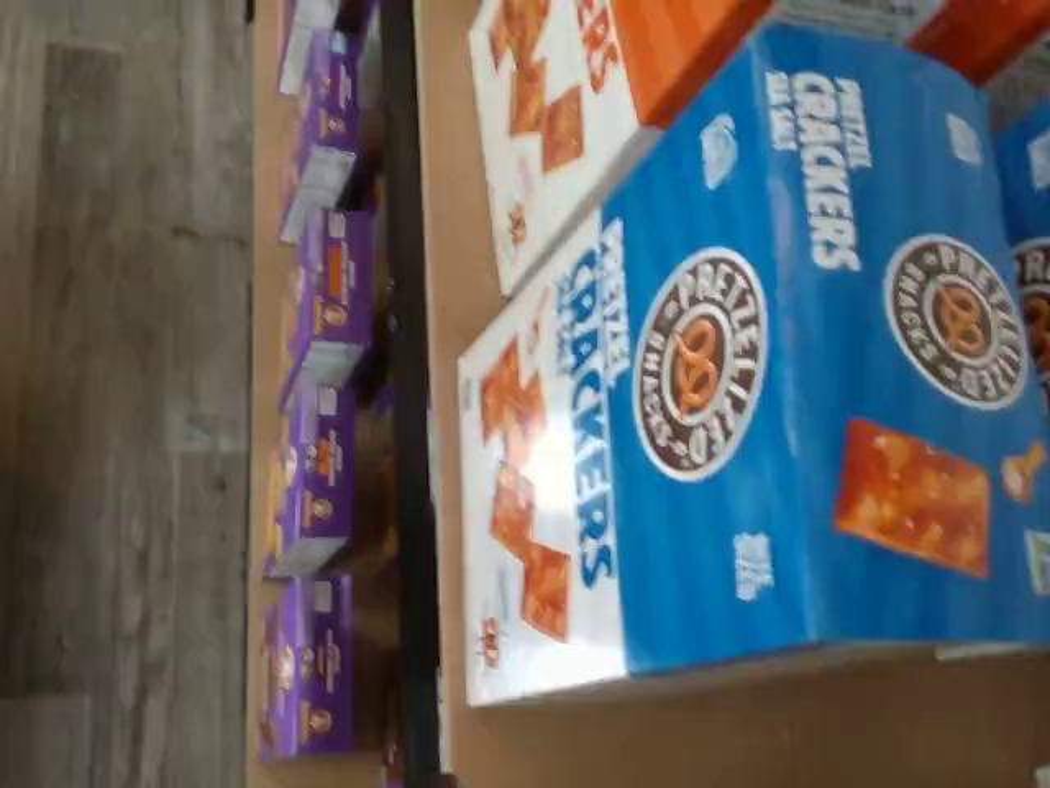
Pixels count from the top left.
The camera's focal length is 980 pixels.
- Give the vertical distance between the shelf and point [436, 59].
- 0.000 m
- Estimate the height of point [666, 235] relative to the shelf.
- 0.168 m
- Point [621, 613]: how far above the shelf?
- 0.132 m
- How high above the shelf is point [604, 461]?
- 0.129 m
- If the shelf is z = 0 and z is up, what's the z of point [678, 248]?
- 0.173 m
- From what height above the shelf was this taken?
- 0.368 m
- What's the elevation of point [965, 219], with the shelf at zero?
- 0.215 m
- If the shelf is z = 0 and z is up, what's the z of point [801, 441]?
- 0.210 m
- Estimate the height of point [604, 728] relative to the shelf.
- 0.000 m
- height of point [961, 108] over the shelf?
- 0.215 m
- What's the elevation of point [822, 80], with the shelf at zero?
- 0.216 m
